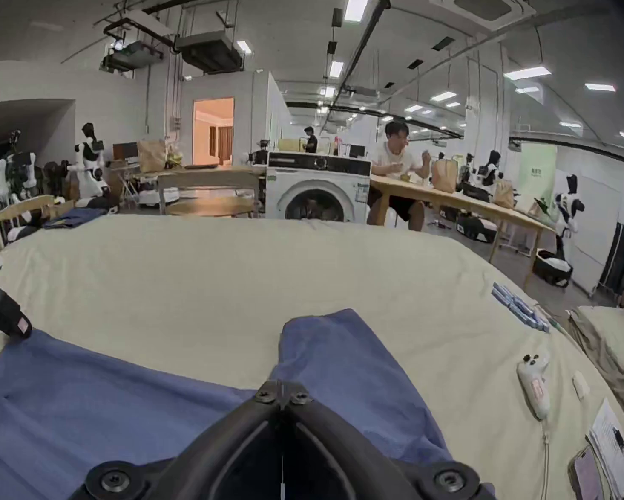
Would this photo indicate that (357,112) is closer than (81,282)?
No

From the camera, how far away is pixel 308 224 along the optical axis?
3.053ft

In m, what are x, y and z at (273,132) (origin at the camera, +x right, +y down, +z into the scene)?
(-1.013, -3.396, 6.441)

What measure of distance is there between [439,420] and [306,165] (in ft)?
4.159

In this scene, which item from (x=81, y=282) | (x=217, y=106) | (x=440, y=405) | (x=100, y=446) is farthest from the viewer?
(x=217, y=106)

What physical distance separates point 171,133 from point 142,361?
653.5 cm

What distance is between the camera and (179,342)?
0.284 m

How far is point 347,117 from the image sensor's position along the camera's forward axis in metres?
7.139

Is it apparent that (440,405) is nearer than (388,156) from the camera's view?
Yes

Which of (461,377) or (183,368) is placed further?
(461,377)

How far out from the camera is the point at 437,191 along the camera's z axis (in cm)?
143.2

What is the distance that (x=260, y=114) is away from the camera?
17.811 ft

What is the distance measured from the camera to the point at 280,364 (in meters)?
0.273

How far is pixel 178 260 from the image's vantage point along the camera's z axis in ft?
1.710

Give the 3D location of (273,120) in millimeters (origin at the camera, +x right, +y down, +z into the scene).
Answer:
(-988, -3678, 6200)

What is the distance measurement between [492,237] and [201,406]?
4.507m

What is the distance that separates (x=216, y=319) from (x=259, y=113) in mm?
6280

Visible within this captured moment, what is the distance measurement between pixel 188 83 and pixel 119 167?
3173mm

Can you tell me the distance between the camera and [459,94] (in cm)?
537.6

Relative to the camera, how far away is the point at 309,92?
23.020ft

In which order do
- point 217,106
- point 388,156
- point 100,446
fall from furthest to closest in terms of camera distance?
point 217,106 > point 388,156 > point 100,446

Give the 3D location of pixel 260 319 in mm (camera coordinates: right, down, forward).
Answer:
(-79, 108, 361)

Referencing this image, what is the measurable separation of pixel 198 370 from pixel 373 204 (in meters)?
1.373
